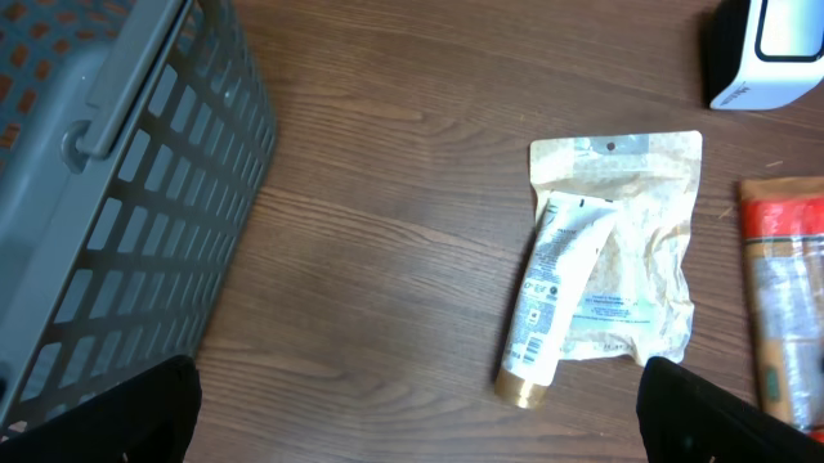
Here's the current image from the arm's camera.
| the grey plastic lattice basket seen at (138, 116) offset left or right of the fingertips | 5.0 inches to the left. |
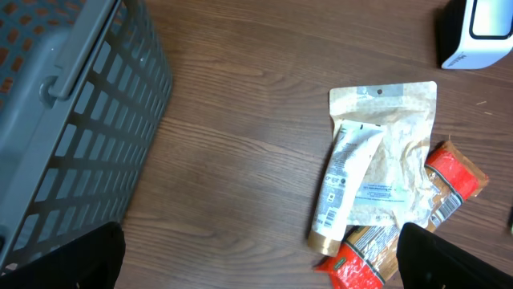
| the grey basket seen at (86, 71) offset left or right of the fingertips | 4.8 inches to the left. |
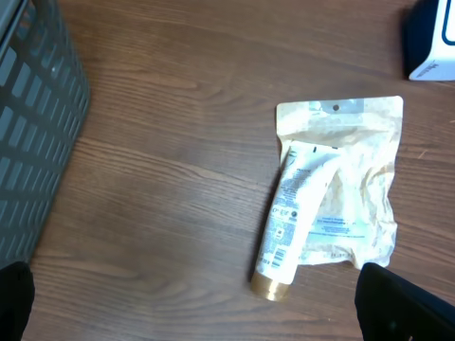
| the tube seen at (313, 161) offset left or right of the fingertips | 6.5 inches to the right. |
